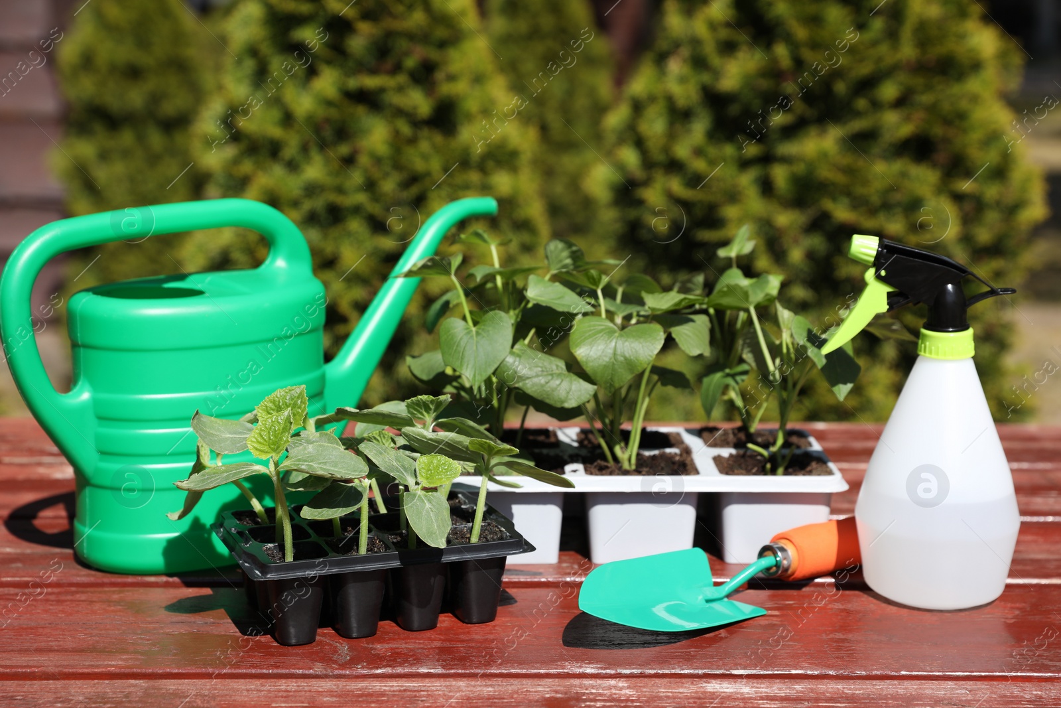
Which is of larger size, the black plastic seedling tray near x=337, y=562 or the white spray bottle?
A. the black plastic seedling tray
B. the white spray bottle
B
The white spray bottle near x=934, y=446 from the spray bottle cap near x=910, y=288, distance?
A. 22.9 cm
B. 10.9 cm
B
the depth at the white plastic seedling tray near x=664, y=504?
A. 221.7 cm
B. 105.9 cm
B
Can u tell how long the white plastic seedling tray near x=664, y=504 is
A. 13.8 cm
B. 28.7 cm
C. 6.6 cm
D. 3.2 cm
B
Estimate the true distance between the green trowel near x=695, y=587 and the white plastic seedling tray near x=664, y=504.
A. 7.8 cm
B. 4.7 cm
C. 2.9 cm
A
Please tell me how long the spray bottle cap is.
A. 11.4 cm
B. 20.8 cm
A
